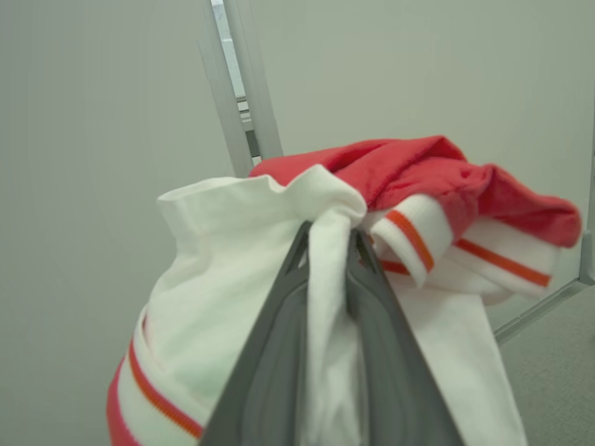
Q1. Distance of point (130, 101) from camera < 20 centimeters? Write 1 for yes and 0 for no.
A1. 0

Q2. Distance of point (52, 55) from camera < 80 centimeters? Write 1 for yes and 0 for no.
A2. 1

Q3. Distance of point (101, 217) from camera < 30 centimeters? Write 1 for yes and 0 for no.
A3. 0

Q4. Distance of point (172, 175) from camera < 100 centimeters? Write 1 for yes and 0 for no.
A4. 1

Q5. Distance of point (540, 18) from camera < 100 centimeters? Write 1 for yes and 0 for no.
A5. 1

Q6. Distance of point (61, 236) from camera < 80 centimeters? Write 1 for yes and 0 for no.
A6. 1

